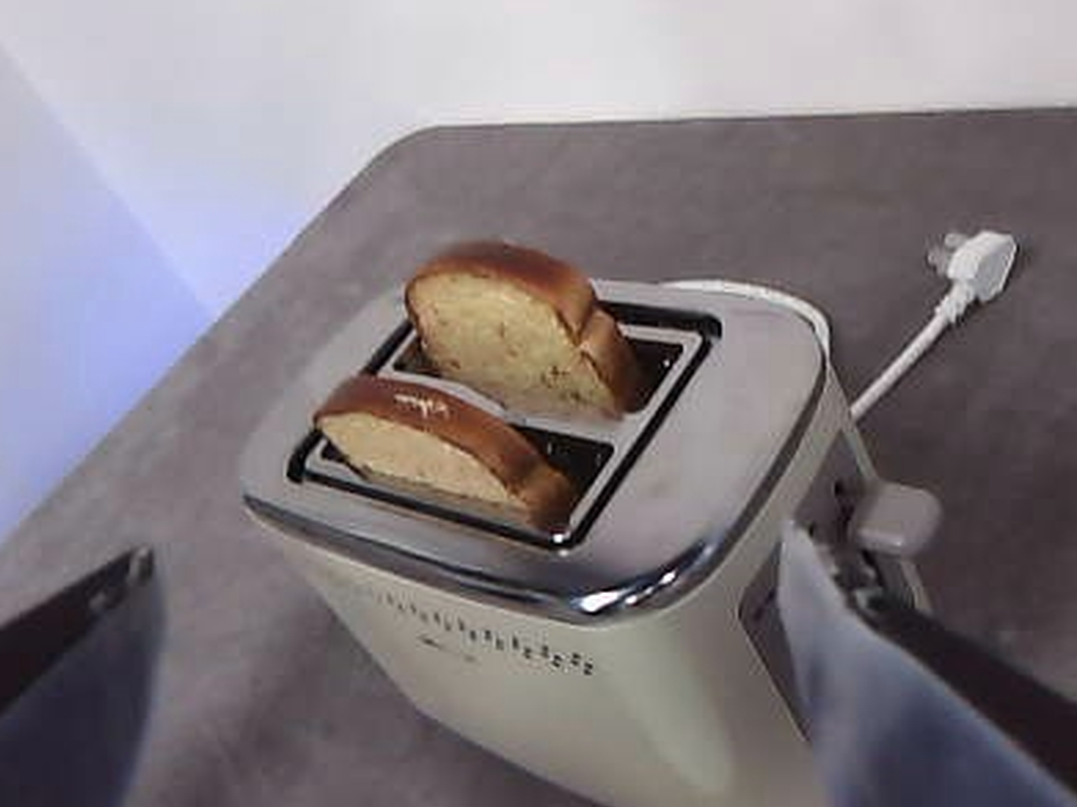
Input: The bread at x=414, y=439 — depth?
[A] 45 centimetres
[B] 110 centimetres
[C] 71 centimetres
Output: [A] 45 centimetres
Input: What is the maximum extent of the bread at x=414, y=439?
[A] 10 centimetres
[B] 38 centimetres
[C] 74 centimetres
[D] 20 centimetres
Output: [A] 10 centimetres
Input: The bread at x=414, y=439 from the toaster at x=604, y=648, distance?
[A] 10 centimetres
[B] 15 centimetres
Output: [A] 10 centimetres
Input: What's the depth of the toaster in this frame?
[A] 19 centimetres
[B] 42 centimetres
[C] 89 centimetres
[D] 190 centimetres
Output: [B] 42 centimetres
